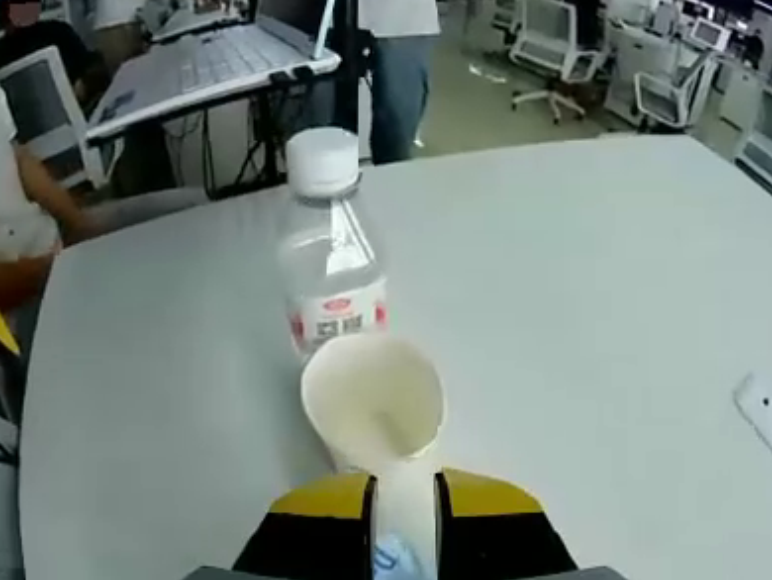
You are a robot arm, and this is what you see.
Estimate the camera's range to the white paper cup at pixel (371,392). I need it in mm.
=> 227
To pick up the bottle, how wide is it across (mm)?
=> 44
